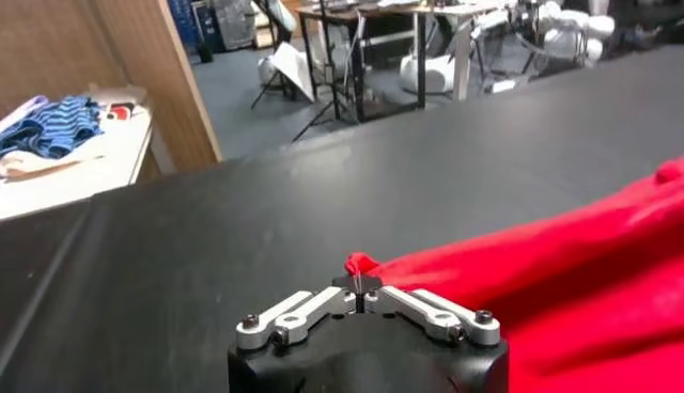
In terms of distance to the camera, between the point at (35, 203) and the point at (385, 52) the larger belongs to the point at (385, 52).
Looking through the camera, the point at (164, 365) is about 0.274 m away.
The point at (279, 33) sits 3.576 m from the camera.
